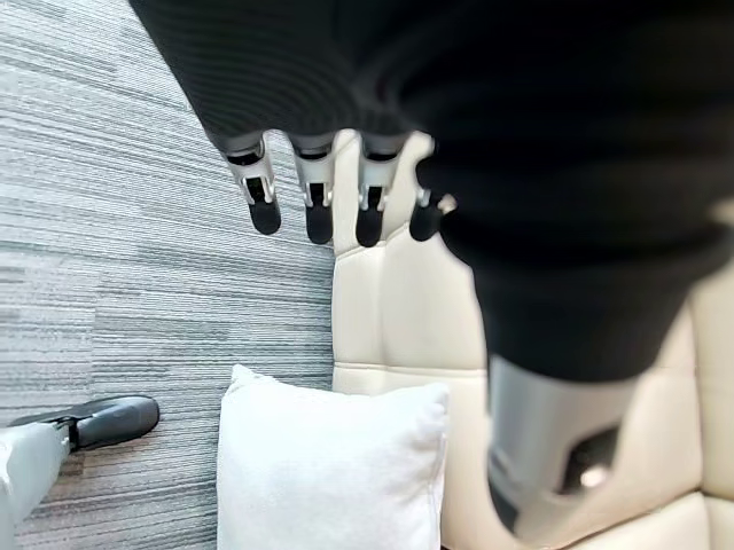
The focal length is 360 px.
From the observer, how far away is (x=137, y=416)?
53.8cm

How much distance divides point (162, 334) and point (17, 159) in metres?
0.326

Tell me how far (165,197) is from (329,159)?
1.924 feet

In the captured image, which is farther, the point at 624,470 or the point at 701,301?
the point at 701,301

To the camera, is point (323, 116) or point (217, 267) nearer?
point (323, 116)

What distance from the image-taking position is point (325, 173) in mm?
155

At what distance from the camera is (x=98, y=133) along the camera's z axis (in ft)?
1.901

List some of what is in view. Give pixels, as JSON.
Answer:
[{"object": "white cushion", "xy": [326, 470]}]

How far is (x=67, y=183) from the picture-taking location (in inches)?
21.73

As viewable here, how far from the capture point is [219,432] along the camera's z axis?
61.0cm

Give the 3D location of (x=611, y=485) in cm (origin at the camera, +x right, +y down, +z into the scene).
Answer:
(27.8, 22.0, 42.1)

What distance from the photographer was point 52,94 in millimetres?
557

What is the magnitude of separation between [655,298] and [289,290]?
65.7cm

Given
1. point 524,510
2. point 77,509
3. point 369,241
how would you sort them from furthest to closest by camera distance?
point 77,509, point 369,241, point 524,510

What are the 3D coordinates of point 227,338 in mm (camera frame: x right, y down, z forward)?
(-257, 73, 631)

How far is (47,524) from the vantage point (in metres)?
0.491

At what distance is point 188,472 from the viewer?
22.93 inches
